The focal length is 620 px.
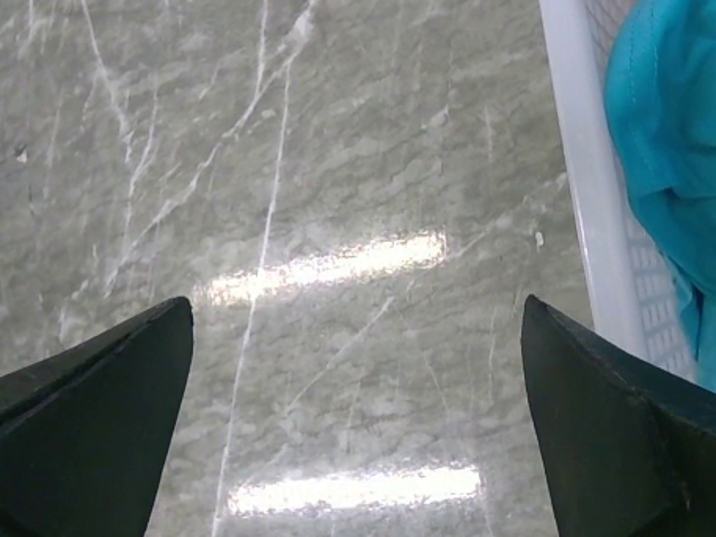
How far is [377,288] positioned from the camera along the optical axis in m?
0.339

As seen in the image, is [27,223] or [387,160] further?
[27,223]

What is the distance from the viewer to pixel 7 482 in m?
0.078

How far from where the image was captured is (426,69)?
330mm

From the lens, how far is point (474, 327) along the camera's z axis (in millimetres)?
318

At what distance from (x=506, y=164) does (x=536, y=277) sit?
0.196 feet

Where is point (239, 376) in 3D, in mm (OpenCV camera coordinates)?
(-70, 63, 371)

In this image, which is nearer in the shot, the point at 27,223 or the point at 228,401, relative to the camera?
the point at 228,401

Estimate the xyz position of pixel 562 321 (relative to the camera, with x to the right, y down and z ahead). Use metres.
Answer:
(0.042, 0.011, 0.124)

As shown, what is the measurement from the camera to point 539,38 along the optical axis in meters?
0.308

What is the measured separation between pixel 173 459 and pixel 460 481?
180 mm

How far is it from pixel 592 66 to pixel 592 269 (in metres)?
0.068

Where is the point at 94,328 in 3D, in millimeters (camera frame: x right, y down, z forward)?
(-174, 40, 415)

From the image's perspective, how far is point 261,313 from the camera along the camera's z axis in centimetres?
36.7

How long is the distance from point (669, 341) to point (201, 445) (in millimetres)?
271

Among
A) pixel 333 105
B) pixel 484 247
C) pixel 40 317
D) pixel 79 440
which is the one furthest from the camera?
pixel 40 317

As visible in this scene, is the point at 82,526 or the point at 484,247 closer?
the point at 82,526

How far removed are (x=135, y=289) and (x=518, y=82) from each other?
0.267 meters

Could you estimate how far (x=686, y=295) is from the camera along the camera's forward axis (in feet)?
0.801

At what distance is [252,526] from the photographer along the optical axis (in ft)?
1.203

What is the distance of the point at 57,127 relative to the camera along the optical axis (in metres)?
0.432

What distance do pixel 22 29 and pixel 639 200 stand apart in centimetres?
44.3

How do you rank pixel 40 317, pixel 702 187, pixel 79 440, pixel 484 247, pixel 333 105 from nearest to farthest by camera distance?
pixel 79 440, pixel 702 187, pixel 484 247, pixel 333 105, pixel 40 317
